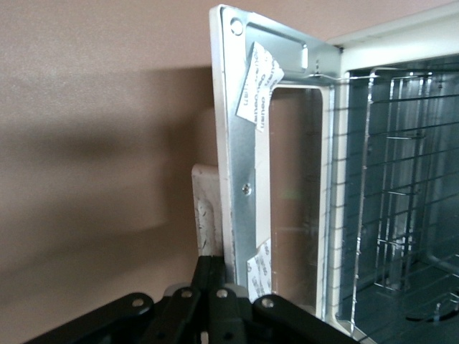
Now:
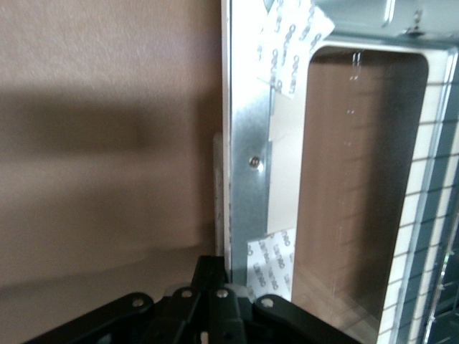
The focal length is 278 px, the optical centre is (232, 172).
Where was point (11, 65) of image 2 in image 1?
[19, 117]
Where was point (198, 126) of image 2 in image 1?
[148, 148]
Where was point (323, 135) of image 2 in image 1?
hidden
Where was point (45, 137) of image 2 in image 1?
[41, 161]
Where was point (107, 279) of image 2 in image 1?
[87, 260]
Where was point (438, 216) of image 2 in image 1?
[339, 205]
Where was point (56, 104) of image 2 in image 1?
[48, 140]
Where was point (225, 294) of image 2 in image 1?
on the gripper
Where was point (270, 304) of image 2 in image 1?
on the gripper
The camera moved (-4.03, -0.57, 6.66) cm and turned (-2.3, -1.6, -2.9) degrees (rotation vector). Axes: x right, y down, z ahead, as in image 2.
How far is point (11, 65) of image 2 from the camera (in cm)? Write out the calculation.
Match in image 1: (19, 117)
Lens distortion: small
Corrected for the turn = (19, 117) rotated by (2.3, 1.6, 2.9) degrees = (32, 96)
Parallax in y = 96 - 65 = 31 px
Pixels from centre = 96 - 172 = -76 px
Depth = (focal length · move down - pixels from centre · move ahead) / parallax = (278 · (-0.57) - (-76) · 6.66) / 31 = (-158.46 - (-506.16)) / 31 = 347.7 / 31 = 11.2 cm
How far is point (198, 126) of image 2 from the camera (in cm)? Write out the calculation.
Match in image 1: (148, 148)
Lens distortion: small
Corrected for the turn = (148, 148) rotated by (2.3, 1.6, 2.9) degrees = (158, 133)
Parallax in x = 158 - 198 = -40 px
Pixels from centre = 158 - 232 = -74 px
Depth = (focal length · move right - pixels from centre · move ahead) / parallax = (278 · (-4.03) - (-74) · 6.66) / (-40) = (-1120.34 - (-492.84)) / (-40) = -627.5 / (-40) = 15.7 cm
